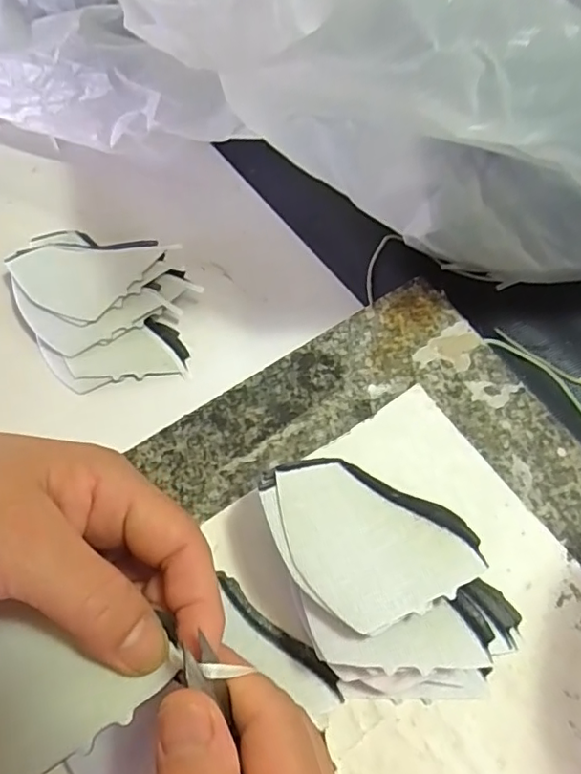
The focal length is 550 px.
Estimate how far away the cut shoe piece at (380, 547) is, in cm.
22.9
